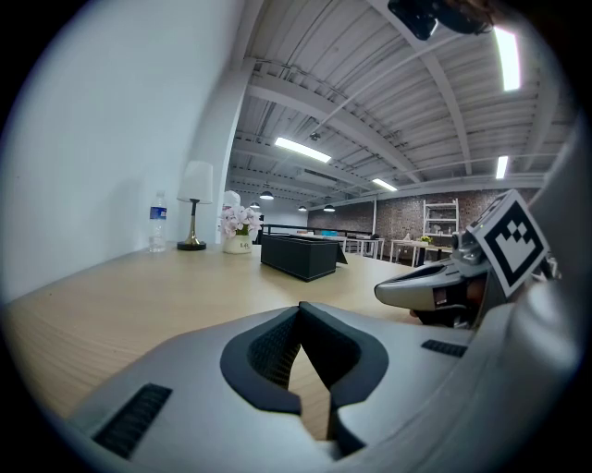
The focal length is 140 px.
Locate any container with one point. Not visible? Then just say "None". (299, 255)
